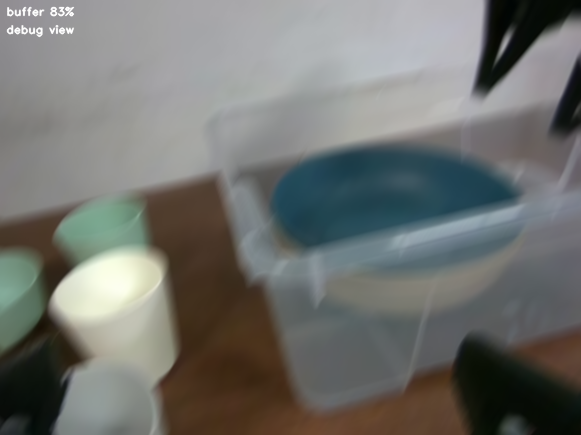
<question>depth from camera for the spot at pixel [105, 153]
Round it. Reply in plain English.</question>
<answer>As far as I can tell, the spot at pixel [105, 153] is 56 cm from the camera.</answer>
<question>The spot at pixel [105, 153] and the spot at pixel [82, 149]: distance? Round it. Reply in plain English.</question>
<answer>The spot at pixel [105, 153] and the spot at pixel [82, 149] are 3 cm apart.</answer>
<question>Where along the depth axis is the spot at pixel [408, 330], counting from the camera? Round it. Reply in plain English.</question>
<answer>In this image, the depth of the spot at pixel [408, 330] is roughly 25 cm.</answer>
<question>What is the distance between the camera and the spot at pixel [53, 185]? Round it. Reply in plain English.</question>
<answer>The range from the camera to the spot at pixel [53, 185] is 57 cm.</answer>
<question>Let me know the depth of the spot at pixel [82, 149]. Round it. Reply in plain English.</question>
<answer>From where the picture was taken, the spot at pixel [82, 149] is about 55 cm away.</answer>
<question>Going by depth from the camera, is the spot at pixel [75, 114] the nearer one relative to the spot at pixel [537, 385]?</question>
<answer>no</answer>
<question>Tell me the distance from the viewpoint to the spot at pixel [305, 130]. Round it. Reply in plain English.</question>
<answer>The camera is separated from the spot at pixel [305, 130] by 43 cm.</answer>
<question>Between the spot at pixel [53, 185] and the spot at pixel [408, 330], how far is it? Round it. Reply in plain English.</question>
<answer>The actual distance between the spot at pixel [408, 330] and the spot at pixel [53, 185] is close to 53 cm.</answer>
